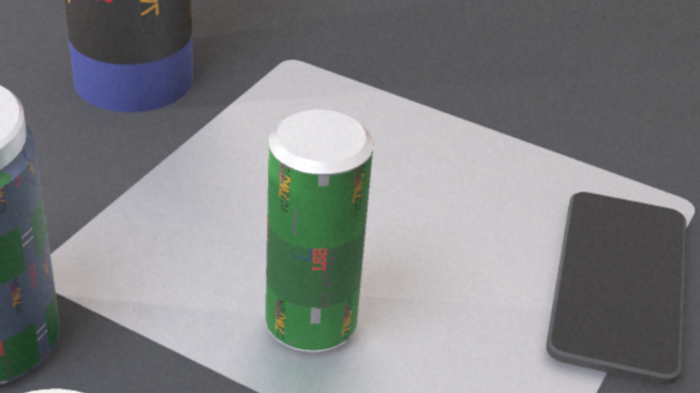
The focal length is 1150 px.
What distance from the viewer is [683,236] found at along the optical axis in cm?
73.6

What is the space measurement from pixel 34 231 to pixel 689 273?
0.398 meters

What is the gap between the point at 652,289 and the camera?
2.278 feet

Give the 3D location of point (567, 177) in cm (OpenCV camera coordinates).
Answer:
(14.8, -1.3, 79.0)

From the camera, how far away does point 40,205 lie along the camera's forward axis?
1.898 feet

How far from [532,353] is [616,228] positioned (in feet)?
0.407

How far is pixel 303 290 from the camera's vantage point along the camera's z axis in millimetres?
614

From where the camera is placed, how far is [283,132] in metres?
0.582

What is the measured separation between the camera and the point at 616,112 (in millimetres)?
856

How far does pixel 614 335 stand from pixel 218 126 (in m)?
0.314

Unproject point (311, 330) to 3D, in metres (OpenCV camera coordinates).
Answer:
(-0.021, 0.074, 0.632)

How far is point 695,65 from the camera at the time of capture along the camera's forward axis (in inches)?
35.99

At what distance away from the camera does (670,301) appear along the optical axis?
687mm

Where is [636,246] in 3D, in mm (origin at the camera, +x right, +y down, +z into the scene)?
(178, 31, 724)

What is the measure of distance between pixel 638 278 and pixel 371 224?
0.550 feet

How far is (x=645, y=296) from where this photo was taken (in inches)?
27.15
